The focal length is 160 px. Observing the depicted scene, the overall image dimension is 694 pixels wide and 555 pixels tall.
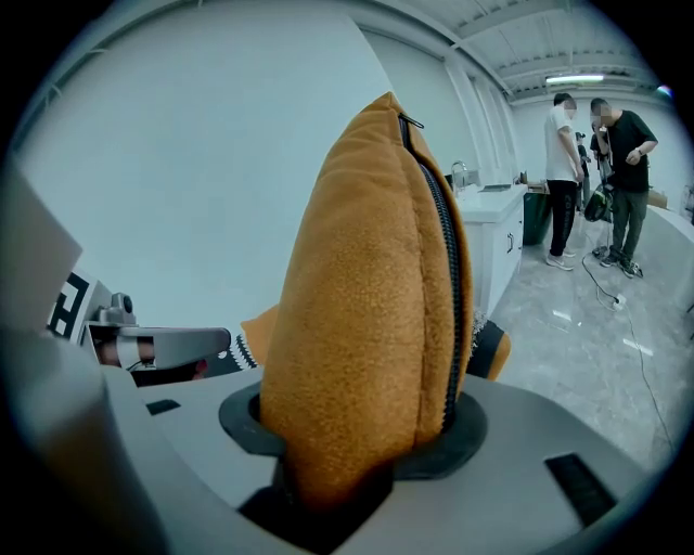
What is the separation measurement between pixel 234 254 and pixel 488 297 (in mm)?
1179

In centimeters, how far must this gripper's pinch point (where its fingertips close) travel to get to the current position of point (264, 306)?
66.1

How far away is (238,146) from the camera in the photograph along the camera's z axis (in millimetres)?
454

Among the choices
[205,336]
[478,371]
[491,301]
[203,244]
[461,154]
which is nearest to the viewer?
[205,336]

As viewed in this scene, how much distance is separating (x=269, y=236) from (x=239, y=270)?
182 millimetres

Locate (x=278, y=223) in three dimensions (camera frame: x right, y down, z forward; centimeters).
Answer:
(-29.4, -21.5, 60.6)

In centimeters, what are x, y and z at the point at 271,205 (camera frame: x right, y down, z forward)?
(-31.5, -28.4, 57.7)

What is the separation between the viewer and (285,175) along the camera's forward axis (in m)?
0.570

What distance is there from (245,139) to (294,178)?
0.260 metres

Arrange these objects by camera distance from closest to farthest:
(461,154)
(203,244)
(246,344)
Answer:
(203,244) → (246,344) → (461,154)

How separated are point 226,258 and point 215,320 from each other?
0.271m

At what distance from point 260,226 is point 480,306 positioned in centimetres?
112.3

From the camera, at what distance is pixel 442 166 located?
45.15 inches

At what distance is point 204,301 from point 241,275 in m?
0.196

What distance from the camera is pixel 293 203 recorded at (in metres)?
0.613

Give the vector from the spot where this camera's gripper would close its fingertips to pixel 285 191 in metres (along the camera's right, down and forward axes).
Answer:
(-0.258, -0.399, 0.481)

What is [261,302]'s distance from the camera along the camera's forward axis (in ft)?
2.113

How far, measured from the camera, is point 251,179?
51.6 cm

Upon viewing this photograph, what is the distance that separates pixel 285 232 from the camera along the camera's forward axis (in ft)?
2.061

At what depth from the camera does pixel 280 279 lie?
25.93 inches

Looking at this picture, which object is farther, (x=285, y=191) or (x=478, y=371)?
(x=285, y=191)

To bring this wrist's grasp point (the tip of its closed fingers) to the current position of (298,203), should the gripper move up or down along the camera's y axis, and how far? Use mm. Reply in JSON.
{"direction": "up", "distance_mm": 359}

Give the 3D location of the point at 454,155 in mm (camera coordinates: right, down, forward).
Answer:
(1002, -1185, 1214)

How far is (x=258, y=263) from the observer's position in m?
0.606

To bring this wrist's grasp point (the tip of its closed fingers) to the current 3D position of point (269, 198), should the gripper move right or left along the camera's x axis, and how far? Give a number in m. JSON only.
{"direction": "left", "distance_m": 0.315}

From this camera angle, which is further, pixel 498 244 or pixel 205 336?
pixel 498 244

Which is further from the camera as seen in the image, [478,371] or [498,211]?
[498,211]
